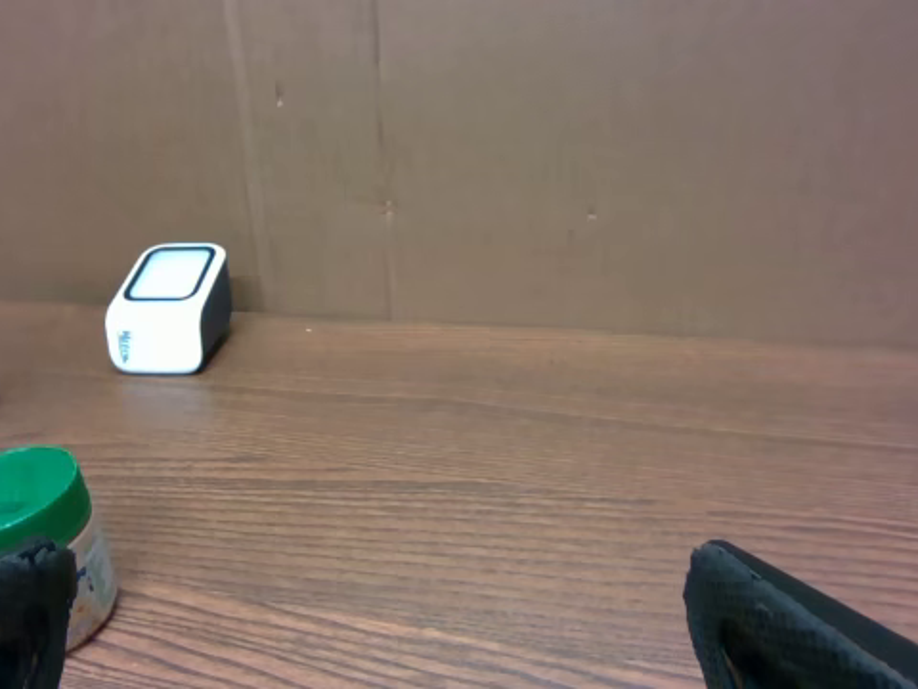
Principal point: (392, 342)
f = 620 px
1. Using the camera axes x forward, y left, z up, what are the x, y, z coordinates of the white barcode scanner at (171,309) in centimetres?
[54.9, 19.6, 2.9]
